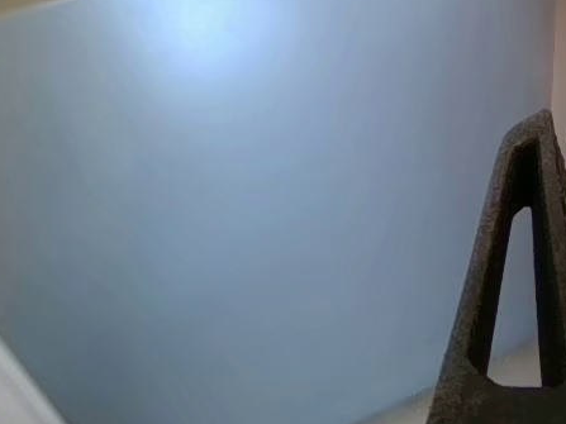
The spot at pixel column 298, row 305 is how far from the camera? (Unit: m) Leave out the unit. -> 0.970
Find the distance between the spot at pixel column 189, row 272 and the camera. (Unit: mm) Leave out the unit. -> 879
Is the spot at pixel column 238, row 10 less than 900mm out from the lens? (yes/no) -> Yes
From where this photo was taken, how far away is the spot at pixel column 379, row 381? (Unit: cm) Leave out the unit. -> 113.2
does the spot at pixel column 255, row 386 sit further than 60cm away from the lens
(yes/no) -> Yes
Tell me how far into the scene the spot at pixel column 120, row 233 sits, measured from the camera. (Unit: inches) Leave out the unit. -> 32.2
